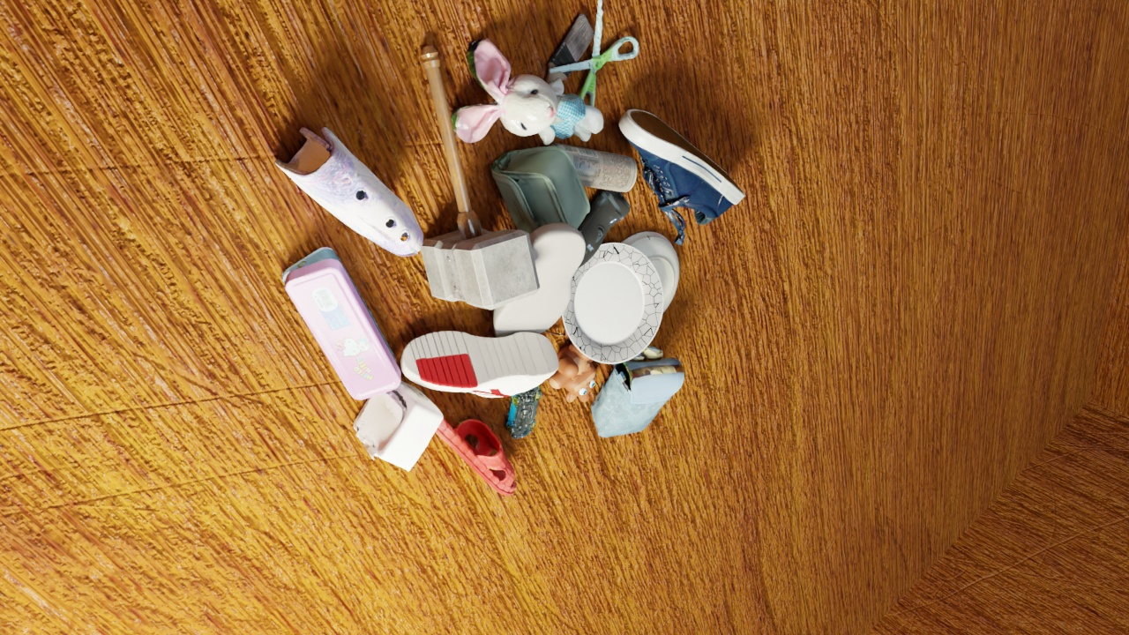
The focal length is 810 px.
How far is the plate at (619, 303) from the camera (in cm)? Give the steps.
Edge pixels: (612, 242), (612, 364)
True span across the line of sight ~ 19.2 cm
Span in pixels = 364 - 242 = 122 px
Depth = focal length * true span / span in pixels = 810 * 19.2 / 122 = 127.5 cm
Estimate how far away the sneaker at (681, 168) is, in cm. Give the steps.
Edge pixels: (630, 109), (711, 221)
True span across the line of sight ~ 21.6 cm
Span in pixels = sqrt((711 - 630)**2 + (221 - 109)**2) = 138 px
Depth = focal length * true span / span in pixels = 810 * 21.6 / 138 = 126.8 cm
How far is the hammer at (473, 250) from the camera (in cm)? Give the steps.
Edge pixels: (430, 45), (483, 309)
True span across the line of sight ~ 33.8 cm
Span in pixels = sqrt((483 - 430)**2 + (309 - 45)**2) = 269 px
Depth = focal length * true span / span in pixels = 810 * 33.8 / 269 = 101.8 cm
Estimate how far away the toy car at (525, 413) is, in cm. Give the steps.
Edge pixels: (529, 390), (518, 439)
True span across the line of sight ~ 8.0 cm
Span in pixels = sqrt((529 - 518)**2 + (439 - 390)**2) = 50 px
Depth = focal length * true span / span in pixels = 810 * 8.0 / 50 = 129.6 cm
